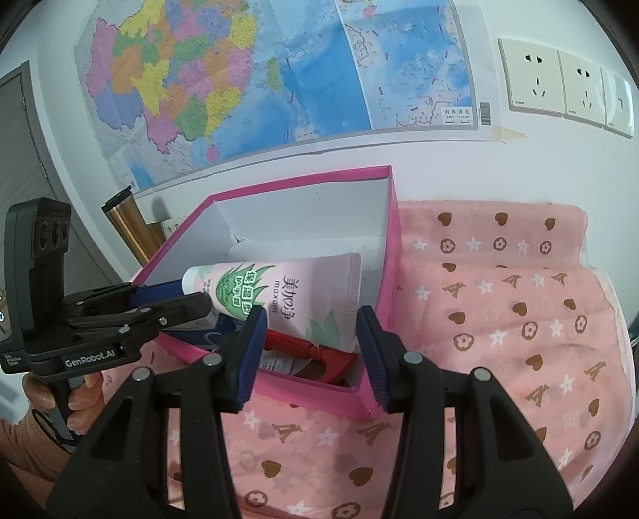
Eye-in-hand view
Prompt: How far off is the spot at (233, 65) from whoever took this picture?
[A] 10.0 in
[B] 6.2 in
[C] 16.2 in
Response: A

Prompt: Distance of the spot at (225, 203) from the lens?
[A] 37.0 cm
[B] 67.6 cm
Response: A

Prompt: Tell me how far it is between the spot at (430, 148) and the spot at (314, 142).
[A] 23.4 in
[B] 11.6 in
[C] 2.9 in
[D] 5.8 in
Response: D

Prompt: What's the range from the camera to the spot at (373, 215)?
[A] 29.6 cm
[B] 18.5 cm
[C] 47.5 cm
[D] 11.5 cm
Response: A

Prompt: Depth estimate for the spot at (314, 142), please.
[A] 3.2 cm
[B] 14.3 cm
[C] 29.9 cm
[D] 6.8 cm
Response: C

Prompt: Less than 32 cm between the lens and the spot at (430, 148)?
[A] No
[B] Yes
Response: B

